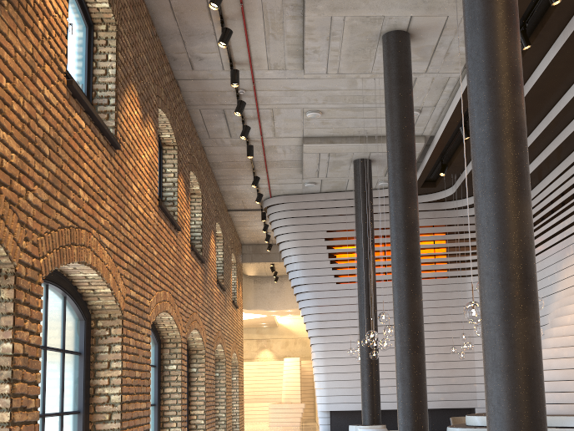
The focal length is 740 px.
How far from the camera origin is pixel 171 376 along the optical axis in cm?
1112

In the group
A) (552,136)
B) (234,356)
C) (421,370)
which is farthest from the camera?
(234,356)

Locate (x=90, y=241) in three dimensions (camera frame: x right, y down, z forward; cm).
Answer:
(-170, 23, 650)

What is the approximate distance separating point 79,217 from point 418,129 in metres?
8.75

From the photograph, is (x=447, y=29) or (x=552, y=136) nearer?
(x=447, y=29)

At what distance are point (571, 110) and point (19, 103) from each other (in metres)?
8.93

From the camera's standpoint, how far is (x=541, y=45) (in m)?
10.1

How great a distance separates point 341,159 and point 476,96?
10126 mm

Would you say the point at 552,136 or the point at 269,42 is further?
the point at 552,136

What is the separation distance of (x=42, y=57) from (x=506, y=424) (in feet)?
13.4

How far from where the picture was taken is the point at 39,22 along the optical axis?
18.0ft

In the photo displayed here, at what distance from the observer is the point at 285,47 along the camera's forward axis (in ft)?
34.6

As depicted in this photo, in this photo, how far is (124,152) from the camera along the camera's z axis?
795cm

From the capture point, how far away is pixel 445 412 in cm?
1690

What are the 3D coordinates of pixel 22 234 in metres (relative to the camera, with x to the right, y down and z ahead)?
(-1.72, 0.13, 4.92)

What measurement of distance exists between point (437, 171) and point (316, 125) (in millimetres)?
3890

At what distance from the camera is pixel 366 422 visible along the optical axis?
13.8 m

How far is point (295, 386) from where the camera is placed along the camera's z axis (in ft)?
105

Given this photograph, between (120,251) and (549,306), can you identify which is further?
(549,306)

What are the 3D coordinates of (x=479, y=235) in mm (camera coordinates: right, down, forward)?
(1262, 127, 4768)

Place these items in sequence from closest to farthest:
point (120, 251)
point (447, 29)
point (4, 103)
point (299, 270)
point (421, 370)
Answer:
point (4, 103), point (120, 251), point (421, 370), point (447, 29), point (299, 270)

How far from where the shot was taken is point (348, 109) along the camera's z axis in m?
12.8

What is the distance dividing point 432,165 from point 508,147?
1068cm
